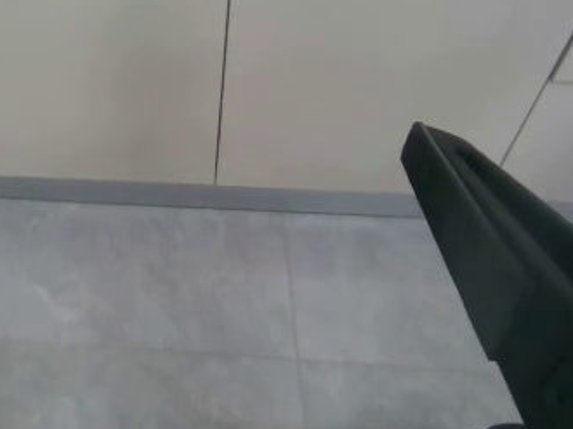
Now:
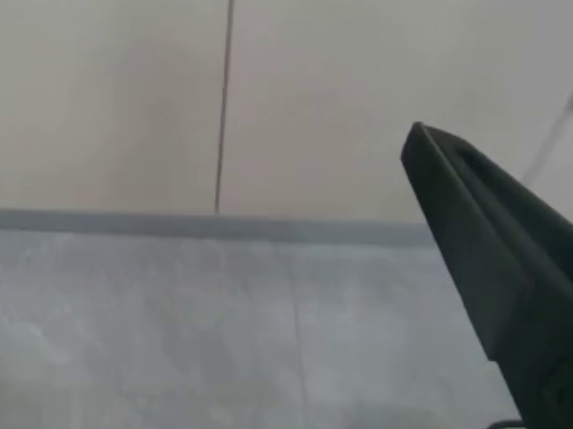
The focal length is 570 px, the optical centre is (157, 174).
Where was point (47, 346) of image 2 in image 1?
[53, 307]
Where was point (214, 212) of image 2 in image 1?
[213, 182]
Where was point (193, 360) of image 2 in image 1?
[191, 321]
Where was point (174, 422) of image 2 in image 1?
[173, 377]
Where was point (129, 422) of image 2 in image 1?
[130, 376]
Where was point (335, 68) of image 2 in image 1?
[328, 39]
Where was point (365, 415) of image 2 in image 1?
[354, 372]
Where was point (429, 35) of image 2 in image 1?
[416, 8]
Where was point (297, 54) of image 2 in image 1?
[292, 25]
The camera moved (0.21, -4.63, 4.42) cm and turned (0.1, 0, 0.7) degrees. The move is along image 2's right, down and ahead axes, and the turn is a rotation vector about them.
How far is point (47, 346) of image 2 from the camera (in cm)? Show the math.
In image 1: (53, 307)
Lens distortion: small
Without the rotation = (53, 307) rotated by (-0.1, 0, -0.7) degrees = (55, 309)
Disparity in y = 309 - 346 = -37 px
Pixels from centre = 309 - 174 = 135 px
Depth = (focal length * move down - pixels from centre * move ahead) / disparity = (570 * (-4.63) - 135 * 4.42) / (-37) = (-2639.1 - 596.7) / (-37) = -3235.8 / (-37) = 87.5 cm
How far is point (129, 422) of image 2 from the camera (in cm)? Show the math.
In image 1: (130, 376)
Lens distortion: small
Without the rotation = (130, 376) rotated by (-0.1, 0, -0.7) degrees = (132, 377)
Disparity in y = 377 - 422 = -45 px
Pixels from centre = 377 - 174 = 203 px
Depth = (focal length * move down - pixels from centre * move ahead) / disparity = (570 * (-4.63) - 203 * 4.42) / (-45) = (-2639.1 - 897.26) / (-45) = -3536.36 / (-45) = 78.6 cm
